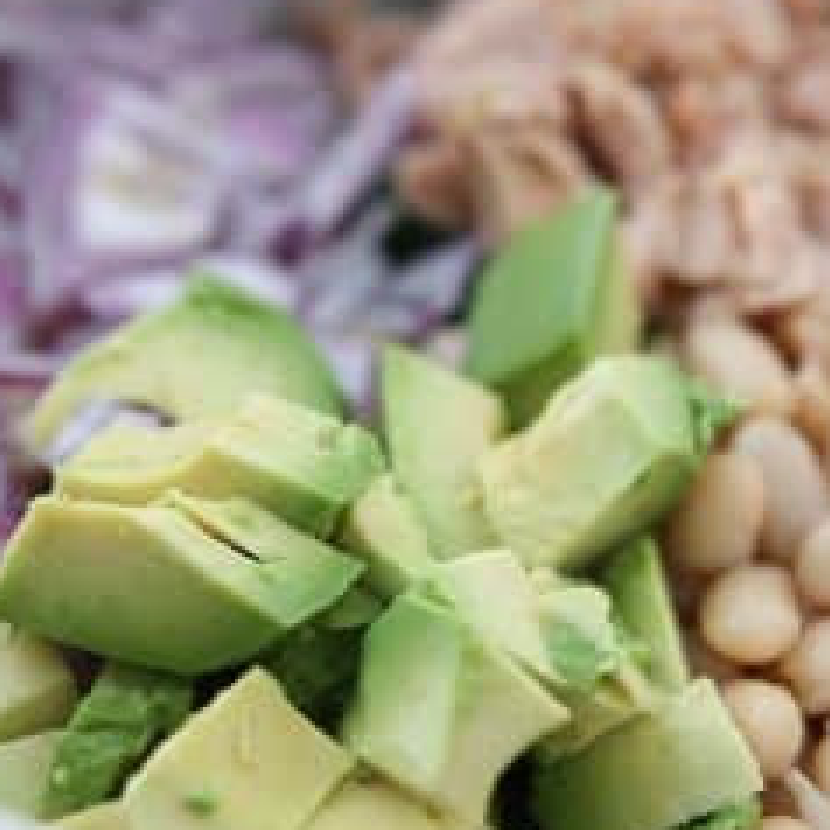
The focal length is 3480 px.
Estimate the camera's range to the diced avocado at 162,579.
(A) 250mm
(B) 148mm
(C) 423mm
(A)

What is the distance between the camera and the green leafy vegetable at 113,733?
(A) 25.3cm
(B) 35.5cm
(A)

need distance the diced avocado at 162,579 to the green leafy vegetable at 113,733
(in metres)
0.012m

